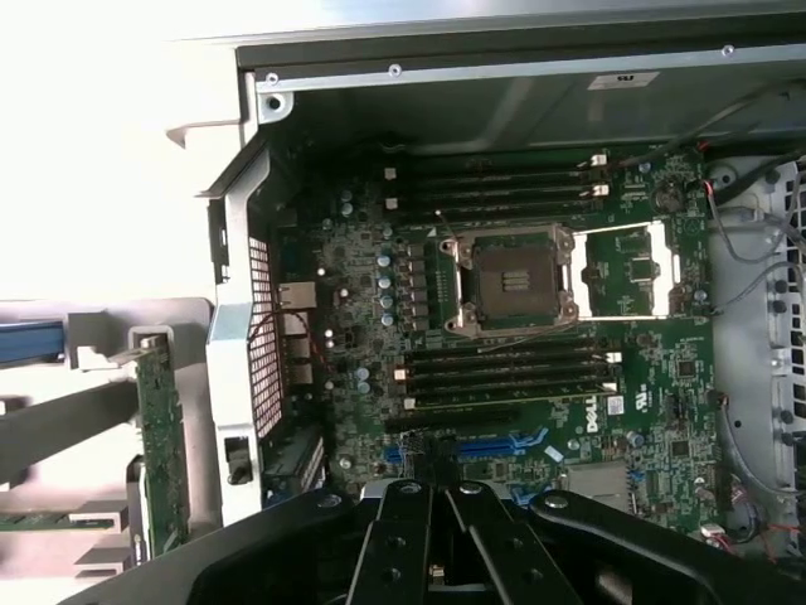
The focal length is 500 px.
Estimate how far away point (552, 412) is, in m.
0.356
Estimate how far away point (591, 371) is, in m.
0.349
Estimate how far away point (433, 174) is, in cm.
34.5
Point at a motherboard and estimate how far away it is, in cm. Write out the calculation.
Pixel: (496, 318)
Edge pixels: (286, 353), (711, 337)
Span in the image = sqrt((711 - 286)**2 + (353 - 337)**2) = 425 px
Actual span ~ 30.2 cm
Distance = focal length * actual span / span in the image = 500 * 30.2 / 425 = 35.5 cm
